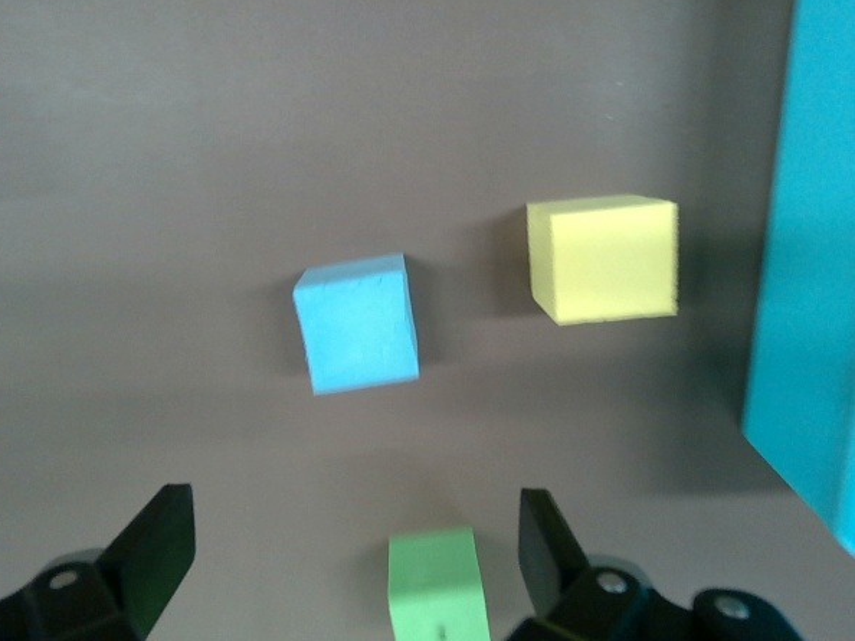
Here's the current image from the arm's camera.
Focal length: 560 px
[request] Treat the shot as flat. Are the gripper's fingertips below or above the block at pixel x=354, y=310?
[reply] below
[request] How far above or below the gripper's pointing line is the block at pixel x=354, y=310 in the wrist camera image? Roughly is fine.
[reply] up by 4cm
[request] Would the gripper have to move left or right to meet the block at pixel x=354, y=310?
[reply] left
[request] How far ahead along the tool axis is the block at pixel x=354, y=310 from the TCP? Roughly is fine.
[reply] 14cm
